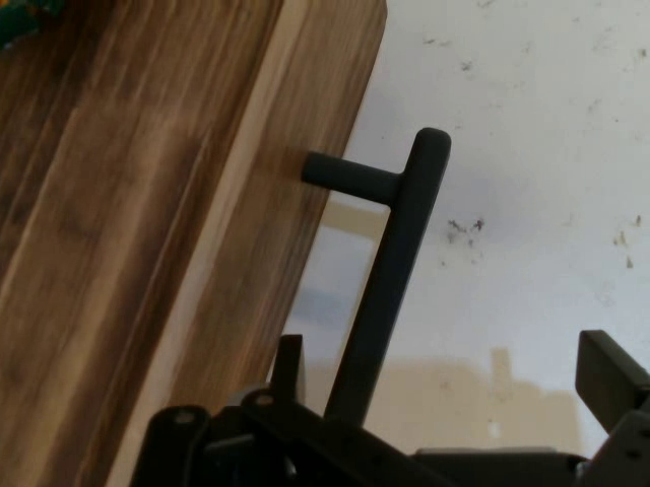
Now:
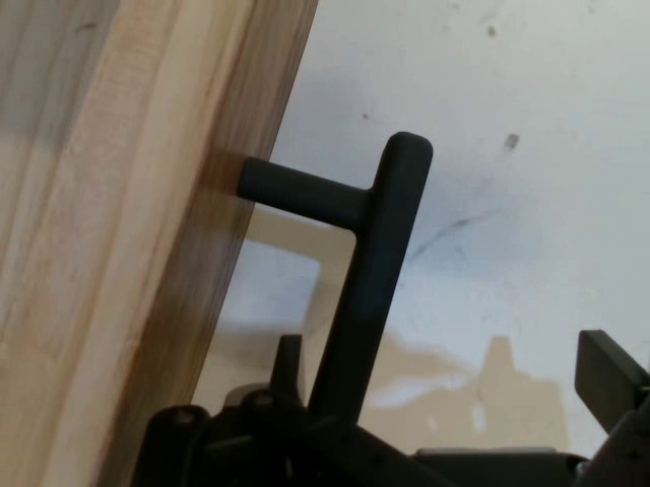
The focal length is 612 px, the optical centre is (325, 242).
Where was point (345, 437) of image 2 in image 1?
on the gripper
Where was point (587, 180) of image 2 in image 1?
out of view
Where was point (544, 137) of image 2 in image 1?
out of view
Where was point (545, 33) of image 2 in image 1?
out of view
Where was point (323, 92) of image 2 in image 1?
out of view
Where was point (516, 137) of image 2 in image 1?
out of view
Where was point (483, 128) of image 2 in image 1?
out of view
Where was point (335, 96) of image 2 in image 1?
out of view
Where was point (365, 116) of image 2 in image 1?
out of view
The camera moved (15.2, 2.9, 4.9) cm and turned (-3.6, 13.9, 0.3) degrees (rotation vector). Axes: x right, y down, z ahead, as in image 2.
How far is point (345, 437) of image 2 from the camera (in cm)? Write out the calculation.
In image 1: it moves with the camera, so can't triangulate
Depth ≈ 10.7 cm
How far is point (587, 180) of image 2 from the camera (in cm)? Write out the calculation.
In image 1: out of view, so can't triangulate
Depth ≈ 25.9 cm
